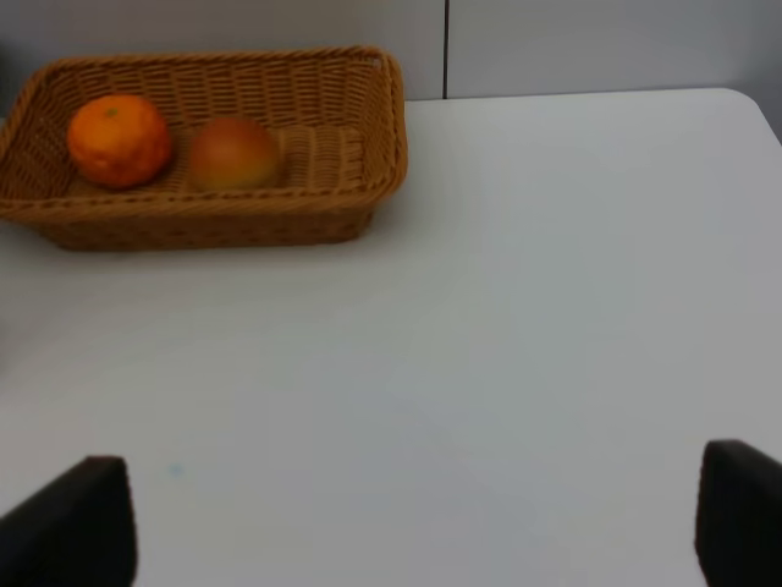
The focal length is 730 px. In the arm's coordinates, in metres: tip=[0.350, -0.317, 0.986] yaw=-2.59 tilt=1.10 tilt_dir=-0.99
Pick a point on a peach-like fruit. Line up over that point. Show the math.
Peach-like fruit: pixel (232, 152)
Where the gripper would land: below the picture
Gap right in the picture ≈ -0.124 m
Gap up in the picture ≈ 0.354 m
Picture right, in the arm's axes = (cos(yaw), sin(yaw)) = (cos(-2.59), sin(-2.59)) = (-0.852, -0.524)
Picture up, in the arm's axes = (-sin(yaw), cos(yaw)) = (0.524, -0.852)
Move = gap right × picture right + gap up × picture up = -0.124 × (-0.852, -0.524) + 0.354 × (0.524, -0.852) = (0.291, -0.237) m
Goal = tip + move = (0.350, -0.317) + (0.291, -0.237) = (0.641, -0.554) m
Length of the move = √(0.291² + (-0.237)²) = 0.375 m
Lined up before moving (within 0.02 m)? 0.375 ≥ 0.02, so no
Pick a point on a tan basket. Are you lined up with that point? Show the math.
Tan basket: pixel (389, 129)
Where the gripper would land: below the picture
Gap right in the picture ≈ -0.015 m
Gap up in the picture ≈ 0.374 m
Picture right, in the arm's axes = (cos(yaw), sin(yaw)) = (cos(-2.59), sin(-2.59)) = (-0.852, -0.524)
Picture up, in the arm's axes = (-sin(yaw), cos(yaw)) = (0.524, -0.852)
Move = gap right × picture right + gap up × picture up = -0.015 × (-0.852, -0.524) + 0.374 × (0.524, -0.852) = (0.209, -0.311) m
Goal = tip + move = (0.350, -0.317) + (0.209, -0.311) = (0.559, -0.628) m
Length of the move = √(0.209² + (-0.311)²) = 0.375 m
Lined up (within 0.02 m)? 0.375 ≥ 0.02, so no
